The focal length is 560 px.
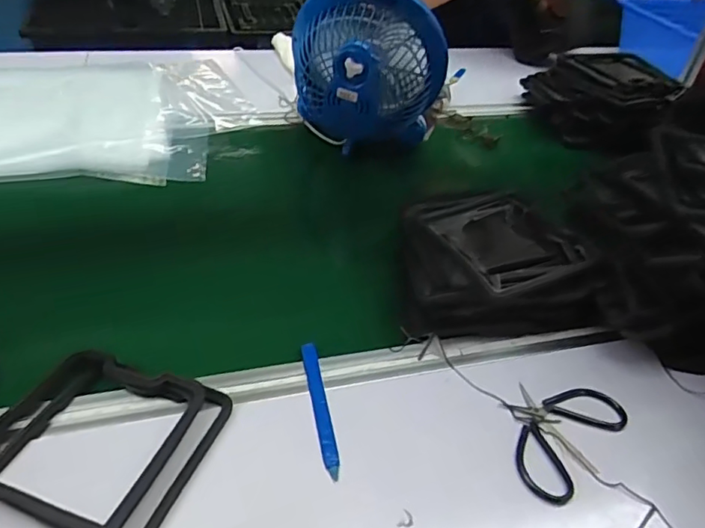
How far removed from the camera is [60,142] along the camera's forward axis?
0.805 metres

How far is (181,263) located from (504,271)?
0.423 meters

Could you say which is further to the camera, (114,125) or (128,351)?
(114,125)

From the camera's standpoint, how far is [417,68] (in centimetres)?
77.2

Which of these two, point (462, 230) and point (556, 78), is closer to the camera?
point (462, 230)

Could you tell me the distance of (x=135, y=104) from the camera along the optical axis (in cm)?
91.4

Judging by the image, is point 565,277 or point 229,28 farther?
point 229,28

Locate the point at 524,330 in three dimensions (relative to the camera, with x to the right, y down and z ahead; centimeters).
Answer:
(19.6, 7.7, 63.8)

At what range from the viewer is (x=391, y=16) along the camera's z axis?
28.86 inches

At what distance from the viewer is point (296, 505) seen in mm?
547

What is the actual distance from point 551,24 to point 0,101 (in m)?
1.023

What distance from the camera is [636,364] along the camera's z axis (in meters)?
0.573

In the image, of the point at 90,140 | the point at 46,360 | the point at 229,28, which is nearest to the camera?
the point at 46,360

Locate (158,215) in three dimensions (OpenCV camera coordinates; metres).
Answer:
(-0.261, -0.066, 0.749)

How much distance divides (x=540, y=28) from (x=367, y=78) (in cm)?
60.3

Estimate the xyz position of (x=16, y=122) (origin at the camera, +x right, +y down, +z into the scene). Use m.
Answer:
(-0.502, -0.212, 0.833)

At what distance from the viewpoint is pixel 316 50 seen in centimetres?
77.4

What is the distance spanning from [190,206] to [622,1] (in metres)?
1.018

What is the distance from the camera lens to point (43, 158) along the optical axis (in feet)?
2.549

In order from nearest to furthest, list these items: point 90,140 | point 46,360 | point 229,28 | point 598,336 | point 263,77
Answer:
1. point 598,336
2. point 46,360
3. point 90,140
4. point 263,77
5. point 229,28

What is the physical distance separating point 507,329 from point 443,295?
13.8 cm

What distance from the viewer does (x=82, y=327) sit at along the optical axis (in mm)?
696

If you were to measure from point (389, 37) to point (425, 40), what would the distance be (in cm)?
5.2
